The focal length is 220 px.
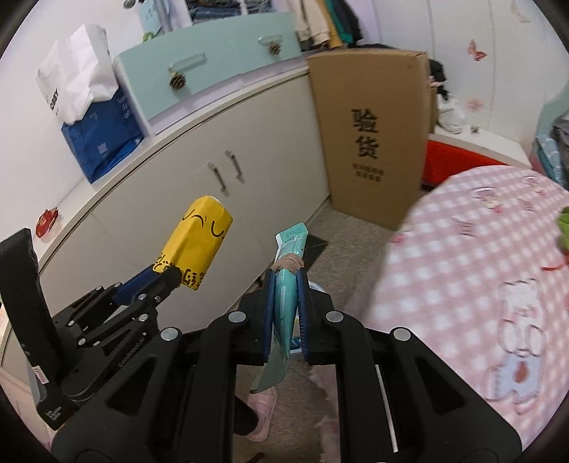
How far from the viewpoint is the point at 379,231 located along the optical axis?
1043 millimetres

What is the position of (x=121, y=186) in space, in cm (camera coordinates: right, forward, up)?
(-38.8, 40.8, 7.6)

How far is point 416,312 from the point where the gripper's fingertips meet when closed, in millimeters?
108

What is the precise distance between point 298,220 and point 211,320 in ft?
1.991

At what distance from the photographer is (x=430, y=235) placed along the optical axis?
182mm

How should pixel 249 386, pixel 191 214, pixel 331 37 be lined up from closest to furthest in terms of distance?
1. pixel 191 214
2. pixel 249 386
3. pixel 331 37

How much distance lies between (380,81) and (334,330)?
0.782 metres

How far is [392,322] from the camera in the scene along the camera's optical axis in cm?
13.9

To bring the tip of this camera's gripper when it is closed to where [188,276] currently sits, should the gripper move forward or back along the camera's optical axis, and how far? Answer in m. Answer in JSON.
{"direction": "forward", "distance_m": 0.044}

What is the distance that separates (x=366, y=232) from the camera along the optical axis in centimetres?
106.0

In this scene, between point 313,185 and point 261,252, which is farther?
point 313,185

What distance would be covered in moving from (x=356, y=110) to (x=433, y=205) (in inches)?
26.28

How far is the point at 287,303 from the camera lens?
10.4 cm

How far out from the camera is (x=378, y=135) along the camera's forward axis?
74.8 cm

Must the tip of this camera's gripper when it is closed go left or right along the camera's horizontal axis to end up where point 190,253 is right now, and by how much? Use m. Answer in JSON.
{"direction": "left", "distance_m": 0.083}

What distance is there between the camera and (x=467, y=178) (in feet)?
0.717

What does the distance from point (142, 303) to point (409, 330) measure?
0.473 ft

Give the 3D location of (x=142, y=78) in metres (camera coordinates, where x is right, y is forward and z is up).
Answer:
(-0.393, 0.414, 0.386)

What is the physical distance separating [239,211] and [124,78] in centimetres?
57.9

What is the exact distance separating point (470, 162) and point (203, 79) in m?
1.252

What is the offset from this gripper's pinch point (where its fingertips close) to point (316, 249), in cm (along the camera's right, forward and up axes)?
(14.9, 93.7, -11.4)

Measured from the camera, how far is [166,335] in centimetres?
6.4

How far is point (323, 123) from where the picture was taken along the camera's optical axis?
2.860 feet

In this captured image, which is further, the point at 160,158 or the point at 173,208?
the point at 173,208

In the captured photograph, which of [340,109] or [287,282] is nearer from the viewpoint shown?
[287,282]

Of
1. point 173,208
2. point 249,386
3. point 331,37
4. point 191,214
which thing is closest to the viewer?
point 191,214

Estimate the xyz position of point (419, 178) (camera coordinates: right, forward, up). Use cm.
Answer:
(54.1, 76.3, 16.3)
